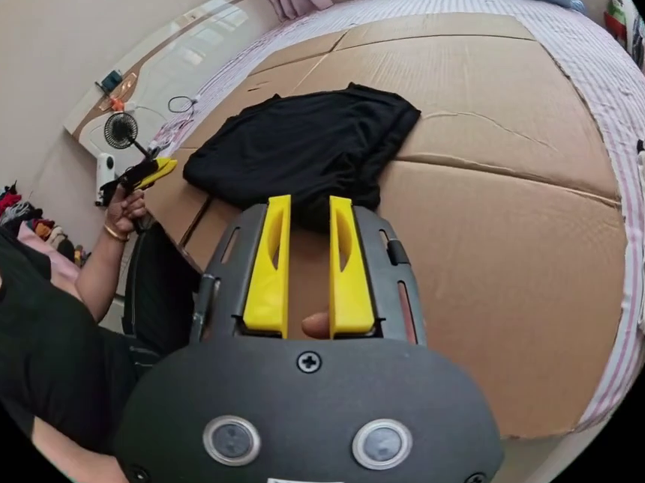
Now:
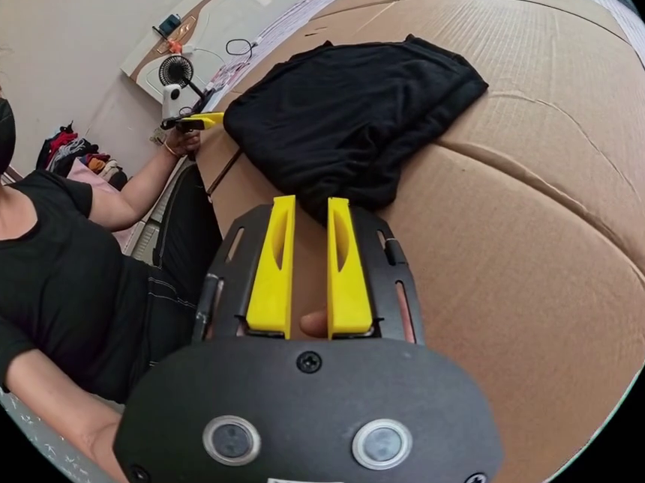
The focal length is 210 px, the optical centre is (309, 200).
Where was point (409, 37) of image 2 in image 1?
[351, 84]
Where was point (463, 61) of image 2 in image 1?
[398, 97]
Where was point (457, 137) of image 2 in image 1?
[409, 151]
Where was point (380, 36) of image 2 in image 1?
[323, 86]
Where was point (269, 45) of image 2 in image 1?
[210, 101]
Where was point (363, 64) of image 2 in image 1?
[317, 110]
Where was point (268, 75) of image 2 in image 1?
[223, 128]
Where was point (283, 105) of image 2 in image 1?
[249, 153]
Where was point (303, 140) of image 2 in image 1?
[284, 176]
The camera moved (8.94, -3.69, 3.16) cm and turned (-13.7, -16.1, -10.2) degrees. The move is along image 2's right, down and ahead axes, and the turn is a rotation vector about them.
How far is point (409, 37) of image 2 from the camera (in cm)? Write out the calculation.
Same point in image 1: (351, 84)
Lens distortion: too large to triangulate
Estimated depth: about 33.3 cm
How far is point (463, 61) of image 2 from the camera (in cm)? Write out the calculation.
Same point in image 1: (398, 97)
Lens distortion: too large to triangulate
Estimated depth: about 23.7 cm
